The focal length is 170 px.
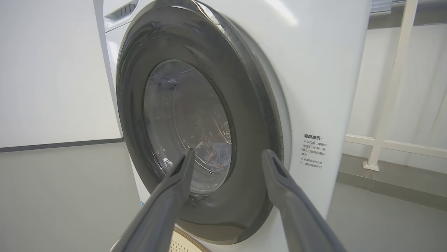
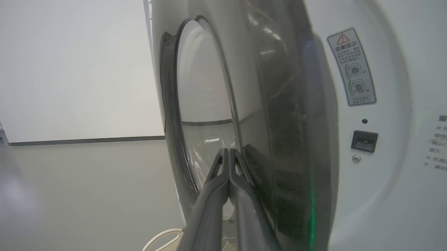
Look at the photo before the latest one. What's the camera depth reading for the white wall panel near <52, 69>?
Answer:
around 118.2 cm
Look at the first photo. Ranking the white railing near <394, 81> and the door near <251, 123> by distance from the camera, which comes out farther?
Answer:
the white railing
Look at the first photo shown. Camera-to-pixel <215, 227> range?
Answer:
around 30.5 cm
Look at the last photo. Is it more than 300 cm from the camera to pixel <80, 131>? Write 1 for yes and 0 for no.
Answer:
0
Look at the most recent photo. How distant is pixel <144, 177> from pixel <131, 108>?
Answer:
around 66.2 cm
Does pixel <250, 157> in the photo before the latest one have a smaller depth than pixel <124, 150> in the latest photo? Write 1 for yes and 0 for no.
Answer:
1
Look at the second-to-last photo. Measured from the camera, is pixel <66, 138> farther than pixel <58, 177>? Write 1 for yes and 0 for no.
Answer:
1
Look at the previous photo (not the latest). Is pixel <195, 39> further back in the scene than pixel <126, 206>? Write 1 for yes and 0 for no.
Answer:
0
